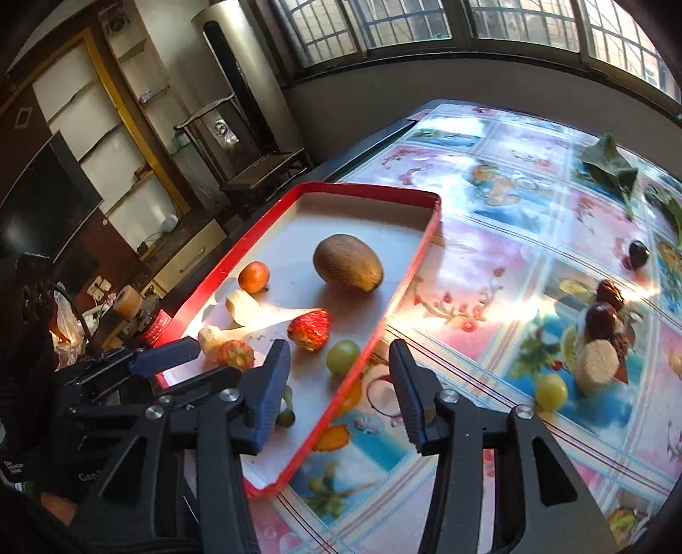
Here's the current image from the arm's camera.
dist the red-rimmed white tray @ 408,272 to the kiwi @ 348,263 - 4.6 cm
depth of the green grape @ 343,357 - 16.6 cm
the red-rimmed white tray @ 408,272-the spot at pixel 365,174 closer to camera - the red-rimmed white tray @ 408,272
farther item, the spot at pixel 299,186 vs the kiwi @ 348,263 - the spot at pixel 299,186
lens-to-spot at pixel 203,357 distance - 22.6 cm
relative depth the spot at pixel 210,284 wrt the spot at pixel 226,470 - 22.0 cm
viewer distance to the spot at pixel 317,332 - 18.3 cm
estimated 3D distance, the spot at pixel 203,357 to the green grape @ 343,357 - 15.0 cm
